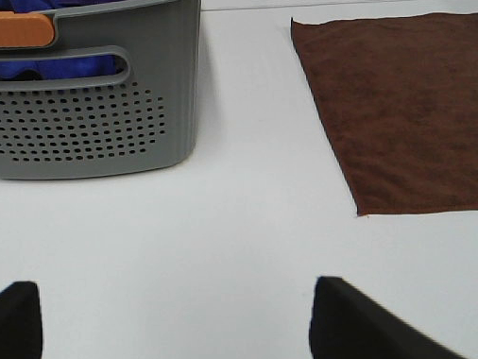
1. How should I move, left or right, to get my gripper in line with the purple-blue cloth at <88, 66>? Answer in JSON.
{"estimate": "left"}
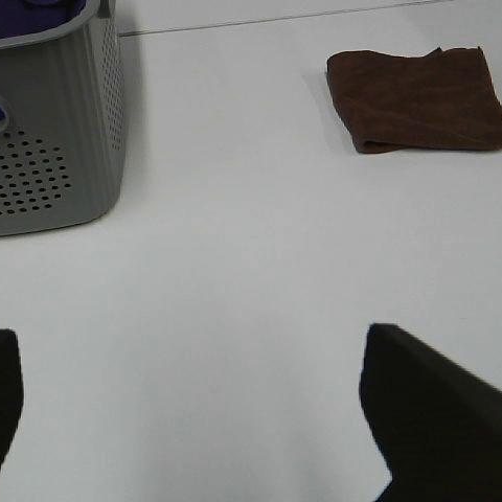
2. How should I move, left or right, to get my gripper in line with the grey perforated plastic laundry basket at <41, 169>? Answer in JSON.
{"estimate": "left"}
